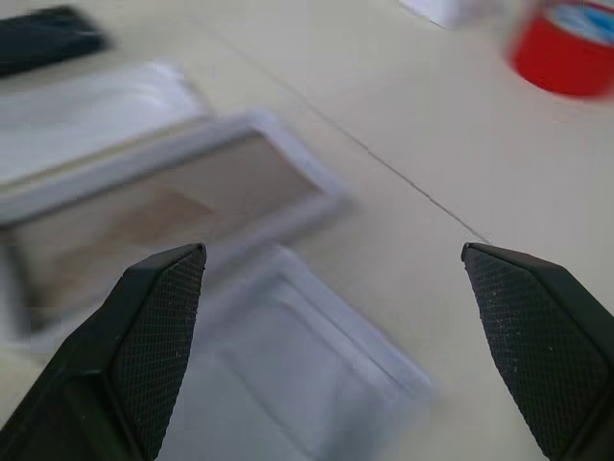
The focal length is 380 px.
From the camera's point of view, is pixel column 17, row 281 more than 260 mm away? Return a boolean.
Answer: False
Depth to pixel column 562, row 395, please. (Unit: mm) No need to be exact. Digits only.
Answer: 63
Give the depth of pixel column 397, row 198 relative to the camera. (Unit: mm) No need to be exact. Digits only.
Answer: 241
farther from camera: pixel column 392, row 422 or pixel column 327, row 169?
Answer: pixel column 327, row 169
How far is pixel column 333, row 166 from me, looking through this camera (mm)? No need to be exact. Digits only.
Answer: 252
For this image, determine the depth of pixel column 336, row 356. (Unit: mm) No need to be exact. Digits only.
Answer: 171
